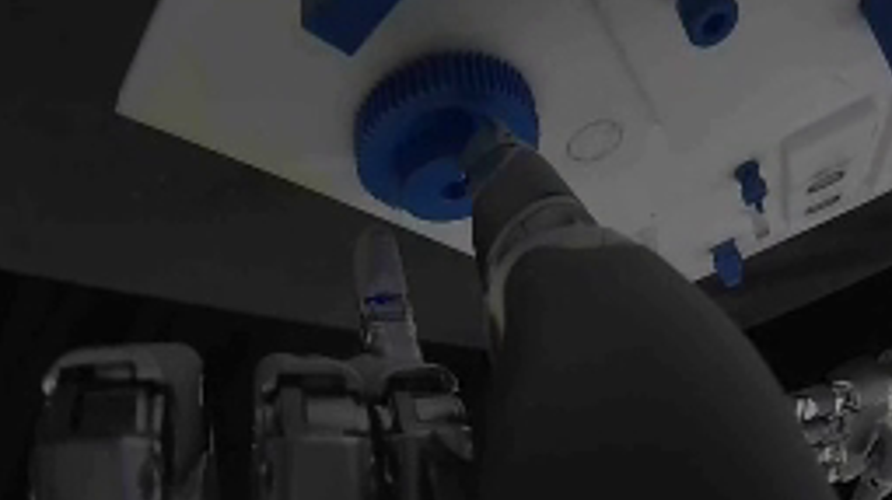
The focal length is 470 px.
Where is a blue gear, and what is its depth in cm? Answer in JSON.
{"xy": [414, 127], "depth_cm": 13.0}
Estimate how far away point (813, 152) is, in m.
0.20
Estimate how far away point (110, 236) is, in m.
0.16
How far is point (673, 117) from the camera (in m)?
0.15
